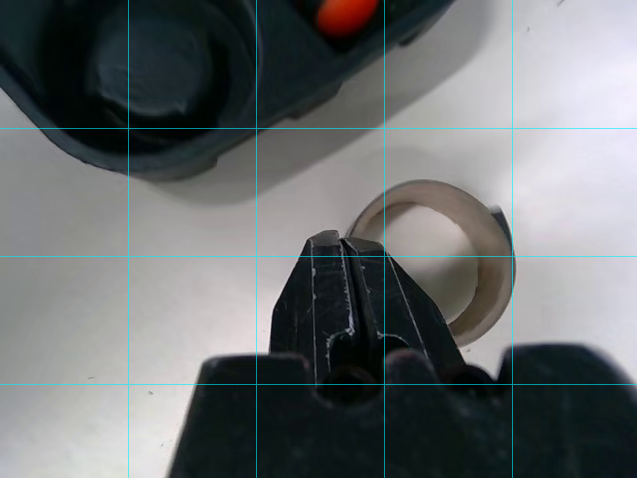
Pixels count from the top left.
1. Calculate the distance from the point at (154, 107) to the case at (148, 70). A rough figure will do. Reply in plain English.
They're about 1 centimetre apart.
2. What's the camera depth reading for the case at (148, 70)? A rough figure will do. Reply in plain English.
Somewhere near 11 centimetres.
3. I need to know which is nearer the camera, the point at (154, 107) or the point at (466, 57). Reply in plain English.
That would be the point at (154, 107).
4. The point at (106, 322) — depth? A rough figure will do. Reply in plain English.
About 12 centimetres.
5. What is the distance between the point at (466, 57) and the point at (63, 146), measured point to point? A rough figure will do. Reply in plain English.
12 centimetres
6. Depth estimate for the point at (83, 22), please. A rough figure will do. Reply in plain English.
Close to 11 centimetres.
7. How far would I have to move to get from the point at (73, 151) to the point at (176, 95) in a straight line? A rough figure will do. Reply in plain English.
Approximately 3 centimetres.
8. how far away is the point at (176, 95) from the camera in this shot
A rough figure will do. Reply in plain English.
The depth is 10 centimetres.
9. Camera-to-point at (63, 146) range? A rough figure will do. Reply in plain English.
9 centimetres from the camera.
